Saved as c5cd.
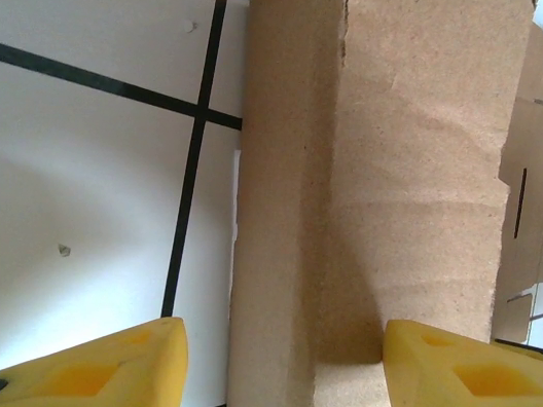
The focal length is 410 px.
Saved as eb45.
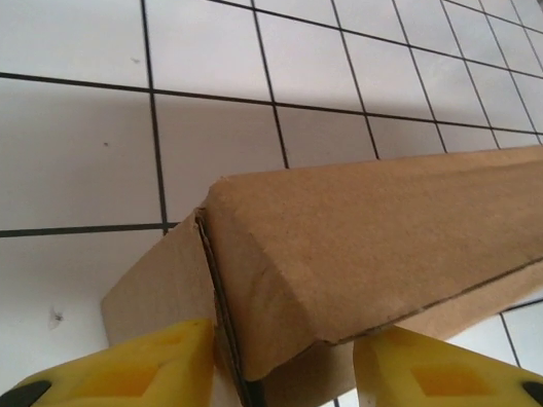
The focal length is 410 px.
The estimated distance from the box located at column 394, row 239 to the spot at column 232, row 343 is 45 mm.
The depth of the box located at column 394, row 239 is 99 mm.
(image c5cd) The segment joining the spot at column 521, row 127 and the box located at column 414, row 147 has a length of 259 mm.
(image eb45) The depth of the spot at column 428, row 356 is 73 mm.
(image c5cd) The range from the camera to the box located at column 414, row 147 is 102 mm.
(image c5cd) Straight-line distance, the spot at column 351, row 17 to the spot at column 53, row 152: 78 mm.
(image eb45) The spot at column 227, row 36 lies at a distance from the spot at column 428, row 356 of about 321 mm.
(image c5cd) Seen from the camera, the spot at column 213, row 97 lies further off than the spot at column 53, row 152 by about 27 mm.
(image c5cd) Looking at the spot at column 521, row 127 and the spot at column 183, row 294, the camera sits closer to the spot at column 183, row 294.
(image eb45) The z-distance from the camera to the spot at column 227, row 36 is 338 mm.
